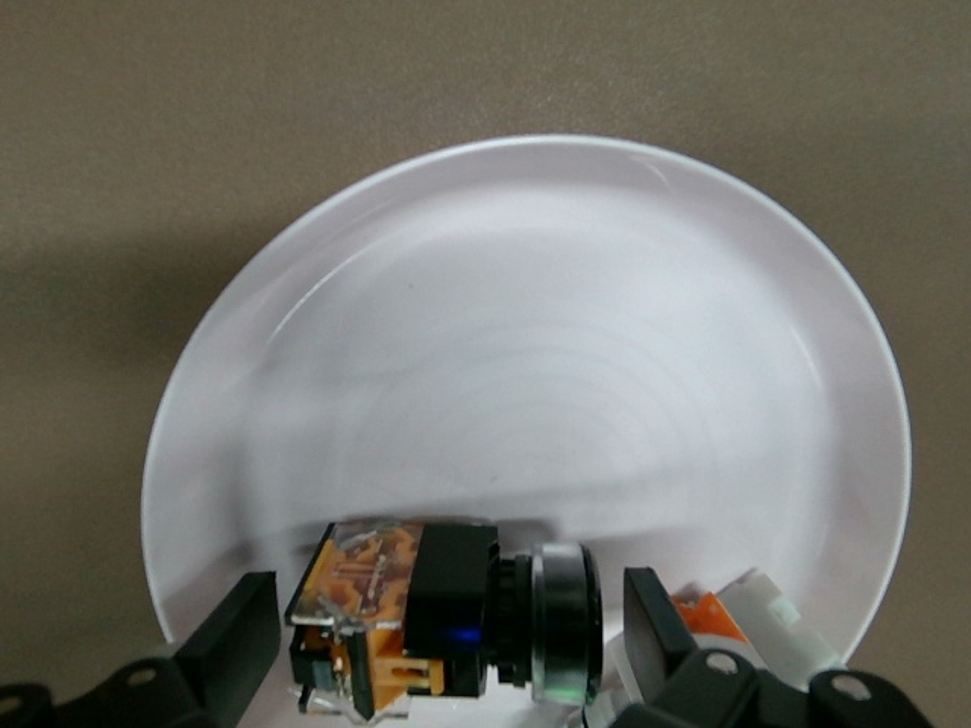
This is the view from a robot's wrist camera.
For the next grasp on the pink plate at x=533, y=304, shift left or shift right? right
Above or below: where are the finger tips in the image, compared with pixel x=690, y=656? above
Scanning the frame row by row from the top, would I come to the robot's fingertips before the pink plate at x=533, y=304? no
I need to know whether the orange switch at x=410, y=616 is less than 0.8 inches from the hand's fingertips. no
